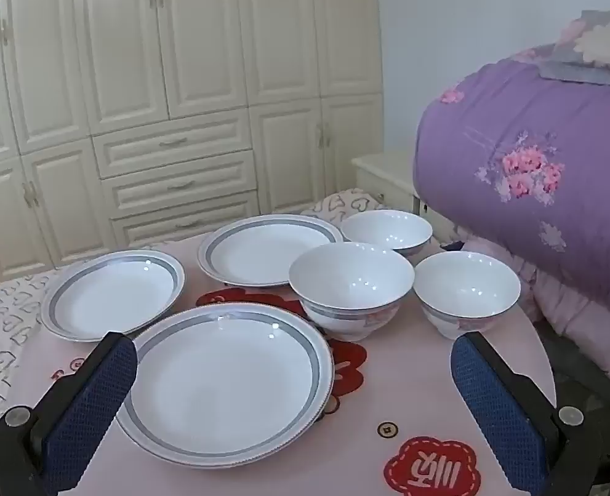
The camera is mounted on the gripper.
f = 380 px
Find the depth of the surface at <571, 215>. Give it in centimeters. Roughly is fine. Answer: 44 centimeters
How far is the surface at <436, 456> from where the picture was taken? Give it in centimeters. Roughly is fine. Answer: 26 centimeters
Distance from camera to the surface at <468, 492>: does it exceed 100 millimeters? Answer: yes
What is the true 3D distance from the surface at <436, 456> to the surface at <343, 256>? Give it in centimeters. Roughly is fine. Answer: 24 centimeters
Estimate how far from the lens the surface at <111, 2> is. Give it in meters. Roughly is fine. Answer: 1.28 meters
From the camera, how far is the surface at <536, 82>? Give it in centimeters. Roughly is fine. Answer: 57 centimeters
